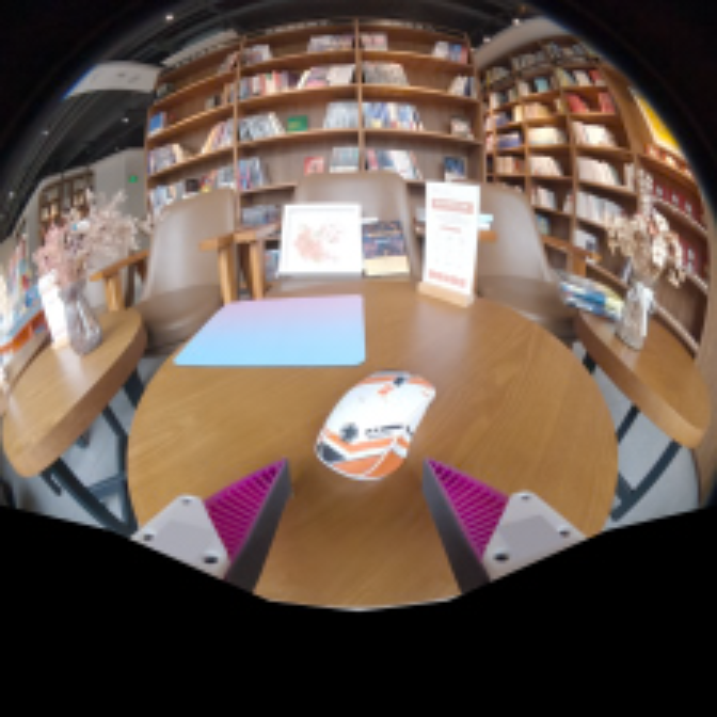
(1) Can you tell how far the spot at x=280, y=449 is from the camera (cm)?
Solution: 22.0 cm
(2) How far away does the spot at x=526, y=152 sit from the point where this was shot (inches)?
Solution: 77.0 in
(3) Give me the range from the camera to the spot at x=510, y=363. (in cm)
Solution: 31.7 cm
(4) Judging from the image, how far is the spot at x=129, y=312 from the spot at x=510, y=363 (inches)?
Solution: 31.6 in
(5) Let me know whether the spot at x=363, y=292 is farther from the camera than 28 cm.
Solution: yes
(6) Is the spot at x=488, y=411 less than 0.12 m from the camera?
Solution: no
